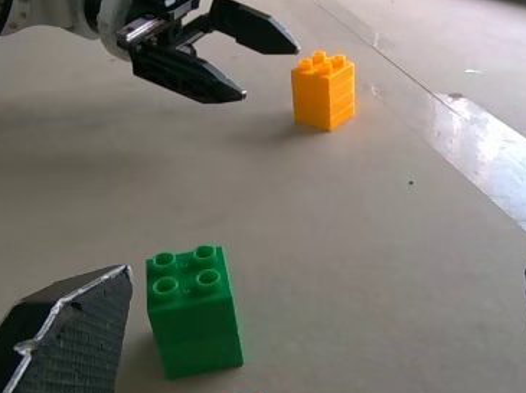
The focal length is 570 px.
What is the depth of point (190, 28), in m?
0.386
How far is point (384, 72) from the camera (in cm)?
43.7
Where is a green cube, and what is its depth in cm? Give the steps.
Position in the image: (190, 297)
Edge pixels: (180, 253), (203, 372)
Span in the image = sqrt((203 - 180)^2 + (372 - 253)^2) = 121 px
True span ≈ 4.7 cm
Depth = focal length * true span / span in the image = 570 * 4.7 / 121 = 22.1 cm
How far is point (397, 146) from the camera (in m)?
0.346
